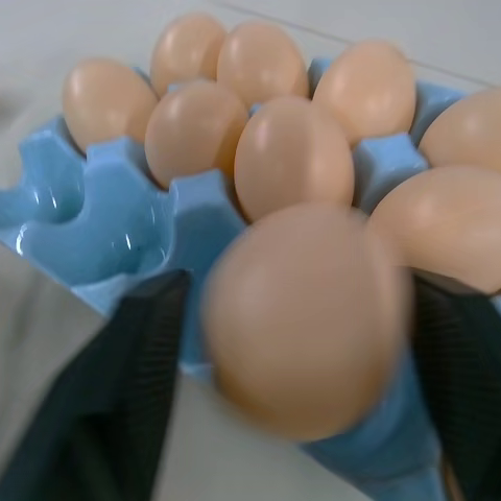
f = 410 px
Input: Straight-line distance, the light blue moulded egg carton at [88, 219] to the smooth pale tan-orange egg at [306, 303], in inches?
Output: 4.2 inches
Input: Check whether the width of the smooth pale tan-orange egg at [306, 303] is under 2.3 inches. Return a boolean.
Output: true
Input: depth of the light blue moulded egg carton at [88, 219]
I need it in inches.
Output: 5.9 inches
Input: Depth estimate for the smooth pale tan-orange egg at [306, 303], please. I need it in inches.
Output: 2.9 inches
